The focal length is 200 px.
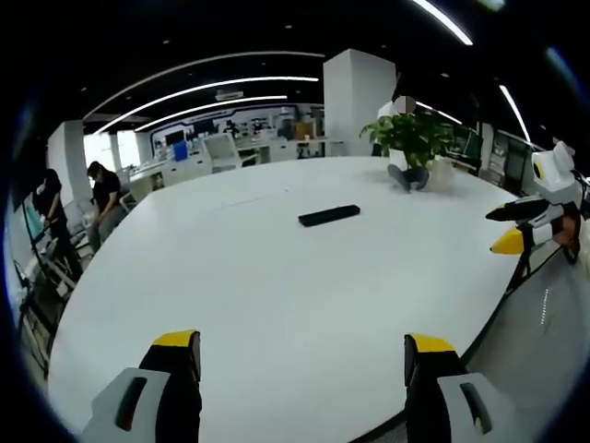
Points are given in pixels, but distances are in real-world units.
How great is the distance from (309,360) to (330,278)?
130 mm

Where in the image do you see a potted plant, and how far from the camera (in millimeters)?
(412, 138), 571 millimeters

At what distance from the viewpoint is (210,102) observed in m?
3.615

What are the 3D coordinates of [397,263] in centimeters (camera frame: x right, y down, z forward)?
(15.5, 4.6, 29.6)

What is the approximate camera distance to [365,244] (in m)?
0.348

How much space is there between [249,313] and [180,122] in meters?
5.546

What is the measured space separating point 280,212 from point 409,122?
1.933ft

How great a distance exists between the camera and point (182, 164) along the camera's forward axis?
6.302ft

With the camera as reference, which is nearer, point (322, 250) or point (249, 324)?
point (249, 324)

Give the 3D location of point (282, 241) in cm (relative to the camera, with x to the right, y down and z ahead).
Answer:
(-4.2, 1.1, 37.0)

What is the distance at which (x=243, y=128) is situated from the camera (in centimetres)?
417.1

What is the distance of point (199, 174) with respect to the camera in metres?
2.004

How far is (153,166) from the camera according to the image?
7.152 ft

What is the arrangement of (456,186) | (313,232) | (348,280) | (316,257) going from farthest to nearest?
1. (456,186)
2. (313,232)
3. (316,257)
4. (348,280)

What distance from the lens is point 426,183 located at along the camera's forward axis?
60.3cm

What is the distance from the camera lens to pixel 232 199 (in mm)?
584

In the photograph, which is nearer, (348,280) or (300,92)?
(348,280)

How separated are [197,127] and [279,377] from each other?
5020 mm
